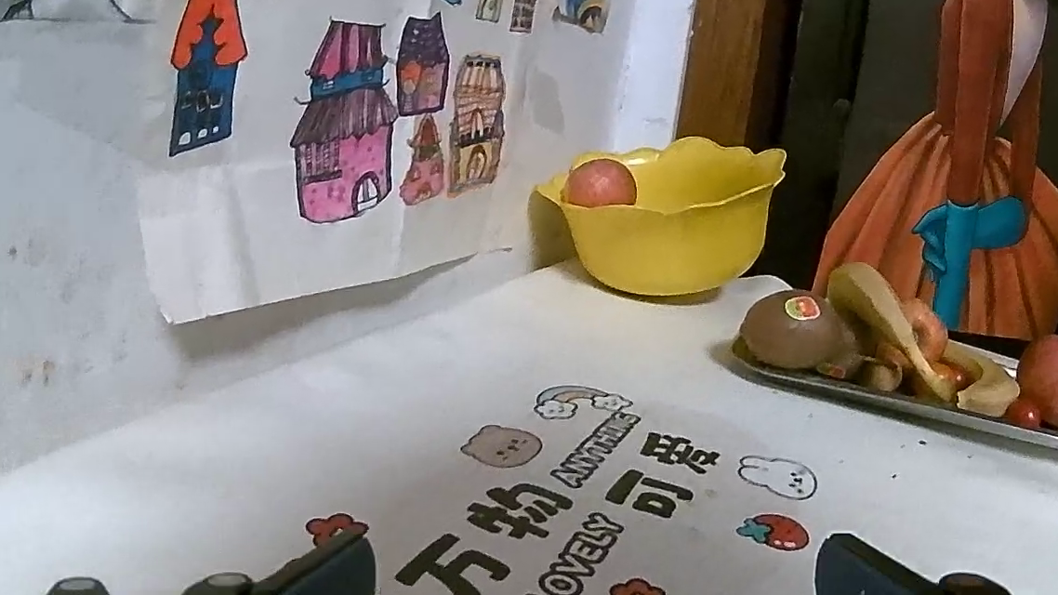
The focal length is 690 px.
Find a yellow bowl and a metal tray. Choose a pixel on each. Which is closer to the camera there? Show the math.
Yellow bowl: pixel (669, 234), depth ≈ 52.5 cm
Metal tray: pixel (1046, 441), depth ≈ 37.9 cm
Depths: 37.9 < 52.5
Closer: metal tray
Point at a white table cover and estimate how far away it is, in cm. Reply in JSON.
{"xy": [572, 499], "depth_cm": 28.0}
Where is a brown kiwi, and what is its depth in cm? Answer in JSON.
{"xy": [795, 332], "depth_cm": 41.2}
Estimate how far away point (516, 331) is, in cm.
45.8
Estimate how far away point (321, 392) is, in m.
0.324
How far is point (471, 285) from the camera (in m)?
0.511
